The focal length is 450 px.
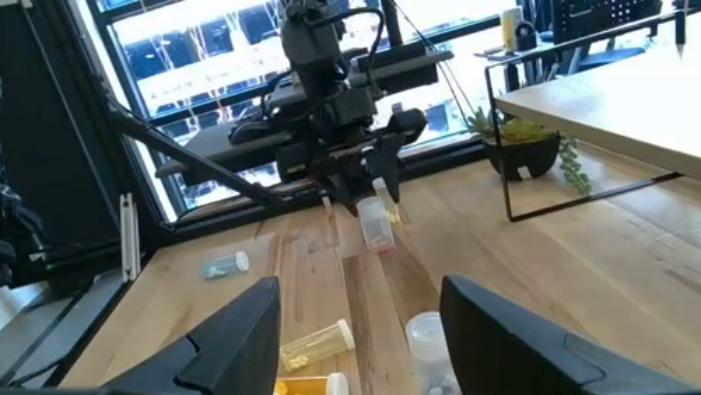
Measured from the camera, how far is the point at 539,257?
447 millimetres

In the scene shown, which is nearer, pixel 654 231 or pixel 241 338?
pixel 241 338

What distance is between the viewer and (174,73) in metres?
3.118

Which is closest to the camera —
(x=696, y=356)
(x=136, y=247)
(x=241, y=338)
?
(x=241, y=338)

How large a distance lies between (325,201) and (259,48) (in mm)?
2551

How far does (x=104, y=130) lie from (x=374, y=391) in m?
0.593

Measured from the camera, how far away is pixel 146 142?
70.9 centimetres

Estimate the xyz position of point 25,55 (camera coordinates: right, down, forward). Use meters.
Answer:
(-1.092, -0.478, 1.477)

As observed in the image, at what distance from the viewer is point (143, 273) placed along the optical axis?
0.666m

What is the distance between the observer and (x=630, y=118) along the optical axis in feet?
1.044

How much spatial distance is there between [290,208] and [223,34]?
2621 millimetres

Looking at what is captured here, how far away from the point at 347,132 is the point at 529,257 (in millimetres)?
248

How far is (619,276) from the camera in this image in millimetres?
390

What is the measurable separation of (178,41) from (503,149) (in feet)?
9.733

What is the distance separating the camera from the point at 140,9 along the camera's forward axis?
3002 mm

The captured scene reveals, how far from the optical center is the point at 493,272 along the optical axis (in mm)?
443

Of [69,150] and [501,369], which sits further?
[69,150]

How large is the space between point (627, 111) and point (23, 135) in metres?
1.779

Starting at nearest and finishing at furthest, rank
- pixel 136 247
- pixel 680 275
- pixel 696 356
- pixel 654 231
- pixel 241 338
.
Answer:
pixel 241 338 → pixel 696 356 → pixel 680 275 → pixel 654 231 → pixel 136 247

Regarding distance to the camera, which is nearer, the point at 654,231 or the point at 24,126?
the point at 654,231

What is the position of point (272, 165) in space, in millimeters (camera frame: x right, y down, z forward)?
(-189, -75, 1087)

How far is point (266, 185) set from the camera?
820mm

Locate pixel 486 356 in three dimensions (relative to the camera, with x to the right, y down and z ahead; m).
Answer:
(0.025, 0.029, 0.083)
